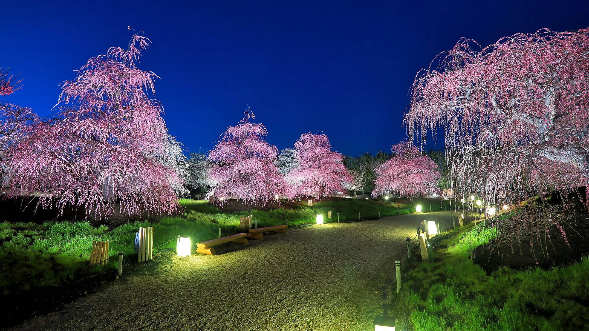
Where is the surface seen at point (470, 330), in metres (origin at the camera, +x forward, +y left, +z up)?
(3.73, -2.55, -2.39)

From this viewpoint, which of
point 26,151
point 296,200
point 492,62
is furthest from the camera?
point 296,200

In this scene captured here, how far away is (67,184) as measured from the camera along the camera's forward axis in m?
8.18

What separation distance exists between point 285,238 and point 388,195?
25.7 meters

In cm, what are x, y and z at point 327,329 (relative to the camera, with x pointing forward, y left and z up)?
(439, -56, -280)

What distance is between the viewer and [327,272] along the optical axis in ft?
23.9

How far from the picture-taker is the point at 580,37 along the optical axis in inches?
146

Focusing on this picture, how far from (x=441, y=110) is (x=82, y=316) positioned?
776 cm

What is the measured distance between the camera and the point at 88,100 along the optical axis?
29.8 ft

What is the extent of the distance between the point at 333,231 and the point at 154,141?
960 cm

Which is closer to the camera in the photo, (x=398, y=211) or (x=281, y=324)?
(x=281, y=324)

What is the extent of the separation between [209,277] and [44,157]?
5918mm

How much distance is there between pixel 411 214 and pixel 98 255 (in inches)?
867

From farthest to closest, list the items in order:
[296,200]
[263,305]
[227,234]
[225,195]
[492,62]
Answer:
[296,200]
[225,195]
[227,234]
[263,305]
[492,62]

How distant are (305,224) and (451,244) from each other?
979 cm

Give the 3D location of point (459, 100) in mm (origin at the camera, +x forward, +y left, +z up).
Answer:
(4906, -3144, 1242)

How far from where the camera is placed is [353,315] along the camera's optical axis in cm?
483

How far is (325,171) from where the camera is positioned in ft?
75.6

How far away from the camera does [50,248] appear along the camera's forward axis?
24.0ft

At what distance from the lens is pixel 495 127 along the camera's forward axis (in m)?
4.61

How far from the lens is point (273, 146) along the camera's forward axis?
18438 mm

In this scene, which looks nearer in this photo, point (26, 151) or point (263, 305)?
point (263, 305)
